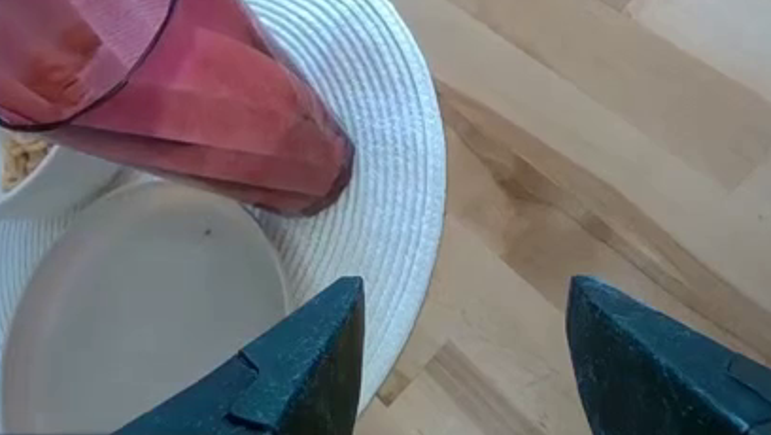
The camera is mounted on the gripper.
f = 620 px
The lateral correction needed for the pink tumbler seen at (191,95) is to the left.
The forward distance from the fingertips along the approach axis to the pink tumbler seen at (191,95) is 11.1 cm.
